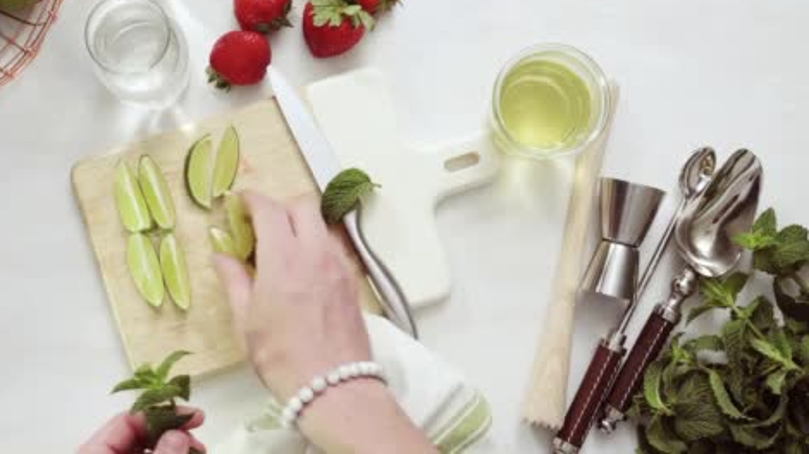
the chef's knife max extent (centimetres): 21.3
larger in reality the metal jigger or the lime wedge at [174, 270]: metal jigger
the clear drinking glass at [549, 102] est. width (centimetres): 8.9
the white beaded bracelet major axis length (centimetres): 7.0
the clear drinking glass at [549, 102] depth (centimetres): 110.7
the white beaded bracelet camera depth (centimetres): 99.9
